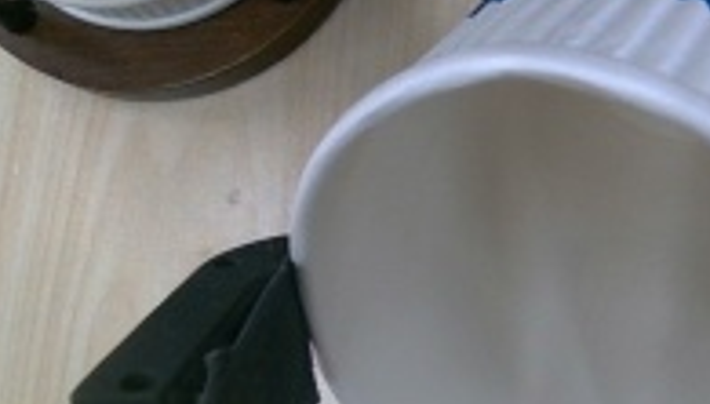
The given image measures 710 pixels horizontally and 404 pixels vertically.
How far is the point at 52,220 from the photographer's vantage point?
0.688ft

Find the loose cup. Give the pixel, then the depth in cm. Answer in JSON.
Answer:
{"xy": [609, 289], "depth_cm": 9.7}

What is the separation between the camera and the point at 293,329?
0.299 ft

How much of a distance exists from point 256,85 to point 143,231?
4.5cm

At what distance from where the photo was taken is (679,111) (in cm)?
6.1

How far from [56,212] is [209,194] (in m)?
0.04

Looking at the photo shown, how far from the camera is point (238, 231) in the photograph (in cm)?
19.9

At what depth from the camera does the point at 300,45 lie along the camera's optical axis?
0.20 meters

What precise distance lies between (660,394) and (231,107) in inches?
5.40

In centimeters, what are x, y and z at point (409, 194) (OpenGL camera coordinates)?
(0.6, 0.1, -9.0)

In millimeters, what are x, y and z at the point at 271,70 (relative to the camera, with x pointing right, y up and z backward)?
(-19, 32, -201)

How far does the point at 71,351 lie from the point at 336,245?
5.37 inches

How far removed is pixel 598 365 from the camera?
97mm

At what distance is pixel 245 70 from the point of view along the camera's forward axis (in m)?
0.20

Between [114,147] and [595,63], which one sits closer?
[595,63]

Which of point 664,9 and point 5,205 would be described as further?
point 5,205

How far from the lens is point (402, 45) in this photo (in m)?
0.19

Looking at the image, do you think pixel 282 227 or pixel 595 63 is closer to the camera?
pixel 595 63
